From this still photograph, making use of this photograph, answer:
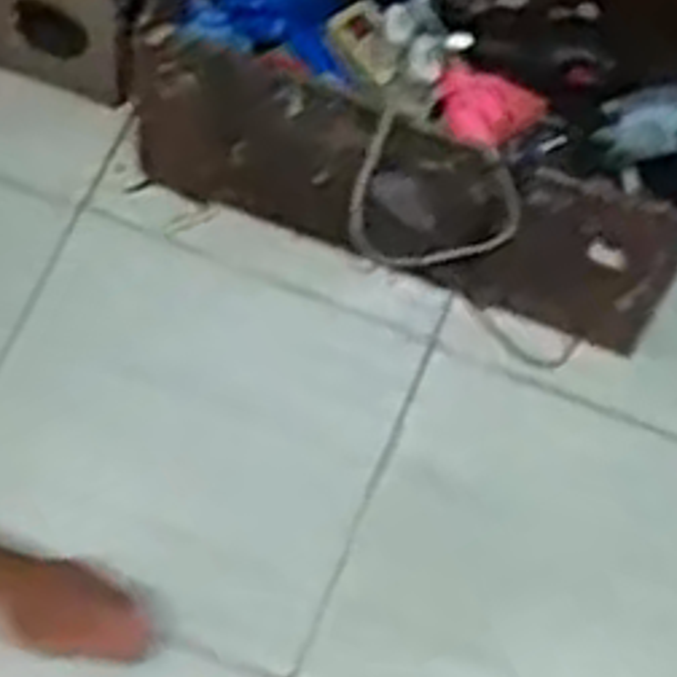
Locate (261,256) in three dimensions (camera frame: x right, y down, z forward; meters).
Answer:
(-0.083, -0.088, 1.783)

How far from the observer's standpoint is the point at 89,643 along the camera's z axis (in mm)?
1389

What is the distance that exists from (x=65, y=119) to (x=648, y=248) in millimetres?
659

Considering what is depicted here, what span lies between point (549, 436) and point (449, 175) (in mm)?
302

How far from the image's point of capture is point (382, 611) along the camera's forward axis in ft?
5.35

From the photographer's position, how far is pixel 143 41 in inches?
63.33

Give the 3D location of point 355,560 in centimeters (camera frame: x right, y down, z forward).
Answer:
(1.8, 22.4, 164.7)

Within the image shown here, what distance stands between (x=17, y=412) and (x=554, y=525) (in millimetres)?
574

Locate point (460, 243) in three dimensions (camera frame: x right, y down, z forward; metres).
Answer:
(0.123, -0.096, 1.681)

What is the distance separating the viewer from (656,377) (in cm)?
173.6

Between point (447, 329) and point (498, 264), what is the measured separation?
98 millimetres

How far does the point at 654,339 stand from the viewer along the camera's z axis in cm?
173.6

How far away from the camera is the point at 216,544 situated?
5.447 ft

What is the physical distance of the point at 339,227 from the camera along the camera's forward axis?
1769 mm

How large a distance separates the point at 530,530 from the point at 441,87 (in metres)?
0.46

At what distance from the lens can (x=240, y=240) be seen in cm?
178.5

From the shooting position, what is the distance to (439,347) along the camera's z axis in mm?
1739

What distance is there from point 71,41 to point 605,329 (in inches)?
24.97
